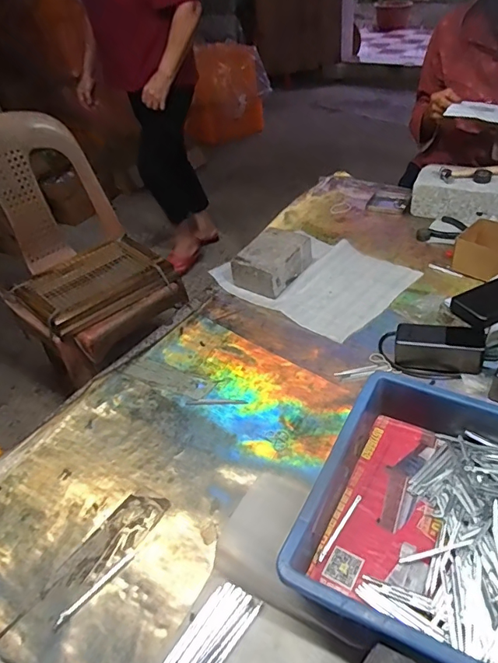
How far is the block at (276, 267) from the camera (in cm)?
91.2
